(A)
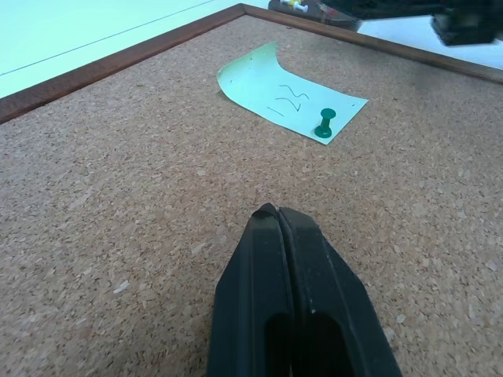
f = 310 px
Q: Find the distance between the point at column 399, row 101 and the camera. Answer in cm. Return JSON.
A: {"value_cm": 17.7}
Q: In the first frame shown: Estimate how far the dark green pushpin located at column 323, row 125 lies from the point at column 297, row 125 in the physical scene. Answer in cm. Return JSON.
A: {"value_cm": 1.4}
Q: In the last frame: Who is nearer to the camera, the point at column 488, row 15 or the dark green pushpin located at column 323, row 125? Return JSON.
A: {"value": "dark green pushpin located at column 323, row 125"}
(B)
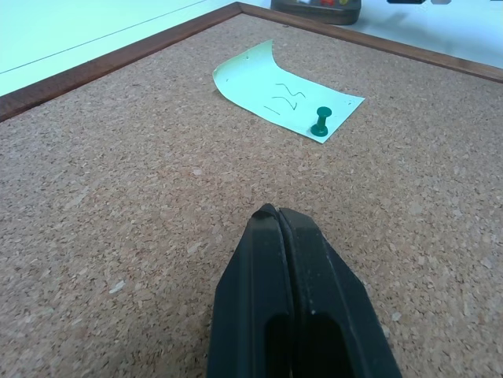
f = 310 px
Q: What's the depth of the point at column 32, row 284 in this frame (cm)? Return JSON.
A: {"value_cm": 9.1}
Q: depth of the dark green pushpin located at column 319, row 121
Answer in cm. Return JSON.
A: {"value_cm": 14.4}
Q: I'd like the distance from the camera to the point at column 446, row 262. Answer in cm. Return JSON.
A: {"value_cm": 10.5}
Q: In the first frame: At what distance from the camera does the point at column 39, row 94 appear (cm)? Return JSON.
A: {"value_cm": 16.0}
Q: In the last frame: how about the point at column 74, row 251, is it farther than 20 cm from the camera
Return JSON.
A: {"value": false}
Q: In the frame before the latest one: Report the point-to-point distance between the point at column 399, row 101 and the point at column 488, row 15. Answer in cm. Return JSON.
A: {"value_cm": 6.6}
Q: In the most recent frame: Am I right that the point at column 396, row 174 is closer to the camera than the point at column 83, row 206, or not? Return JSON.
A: {"value": false}
